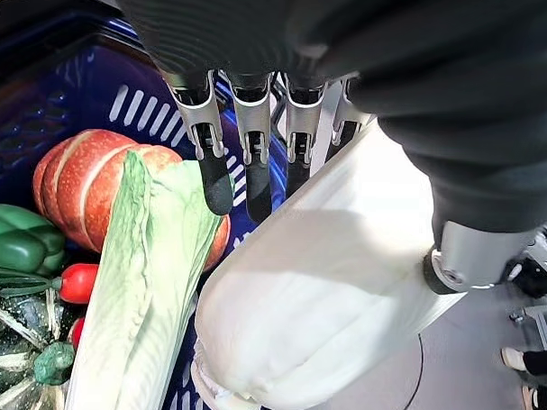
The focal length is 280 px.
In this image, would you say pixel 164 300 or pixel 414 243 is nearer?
pixel 414 243

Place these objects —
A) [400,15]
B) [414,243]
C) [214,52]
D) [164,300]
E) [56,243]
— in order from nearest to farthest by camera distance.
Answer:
[400,15], [214,52], [414,243], [164,300], [56,243]

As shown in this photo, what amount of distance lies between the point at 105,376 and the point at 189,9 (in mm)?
272

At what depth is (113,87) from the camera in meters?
0.332

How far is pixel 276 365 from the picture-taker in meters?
0.103

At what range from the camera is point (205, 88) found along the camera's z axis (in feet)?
0.368

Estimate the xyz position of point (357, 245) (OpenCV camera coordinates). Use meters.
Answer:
(0.031, 0.015, 0.102)

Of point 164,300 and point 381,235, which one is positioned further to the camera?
point 164,300

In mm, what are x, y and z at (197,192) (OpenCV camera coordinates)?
(-68, -11, 256)

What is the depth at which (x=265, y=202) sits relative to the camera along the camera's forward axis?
6.41 inches

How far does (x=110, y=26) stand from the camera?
0.939ft

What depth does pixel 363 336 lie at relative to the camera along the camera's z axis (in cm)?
10.3

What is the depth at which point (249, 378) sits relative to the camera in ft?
0.347

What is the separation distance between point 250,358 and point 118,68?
0.339 meters

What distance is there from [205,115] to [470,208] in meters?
0.103

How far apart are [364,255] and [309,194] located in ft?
0.100

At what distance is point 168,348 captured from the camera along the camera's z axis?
243 mm

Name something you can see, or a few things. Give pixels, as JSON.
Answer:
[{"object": "small red tomato", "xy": [76, 281]}, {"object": "dark striped squash", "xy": [13, 375]}, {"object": "green pepper", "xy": [18, 240]}, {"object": "orange pumpkin", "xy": [81, 183]}]
